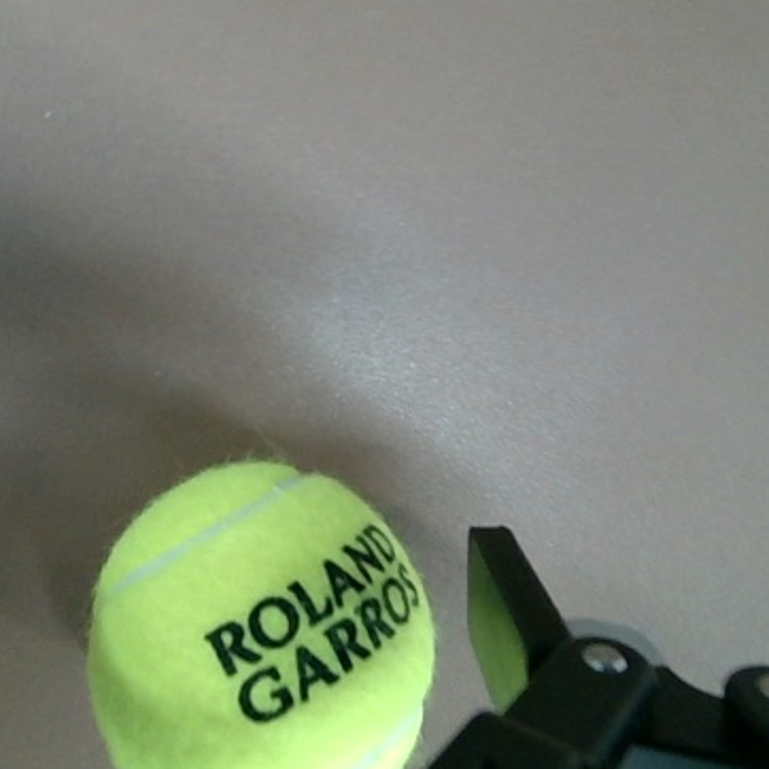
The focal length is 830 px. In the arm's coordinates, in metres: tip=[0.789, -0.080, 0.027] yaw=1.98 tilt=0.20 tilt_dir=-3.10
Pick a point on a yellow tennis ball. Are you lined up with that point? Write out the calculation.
Yellow tennis ball: pixel (262, 627)
Where the gripper would land: (228, 568)
Error right in the picture ≈ 0.005 m
Error up in the picture ≈ -0.002 m
Picture right, in the arm's axes = (cos(yaw), sin(yaw)) = (cos(1.98), sin(1.98)) = (-0.398, 0.917)
Picture up, in the arm's axes = (-sin(yaw), cos(yaw)) = (-0.917, -0.398)
Move = error right · picture right + error up · picture up = 0.005 · (-0.398, 0.917) + (-0.002) · (-0.917, -0.398) = (0.000, 0.005) m
Target = tip + move = (0.789, -0.080) + (0.000, 0.005) = (0.789, -0.075) m
Distance to move = √(0.000² + 0.005²) = 0.005 m
Lined up (within 0.02 m)? 0.005 < 0.02, so yes
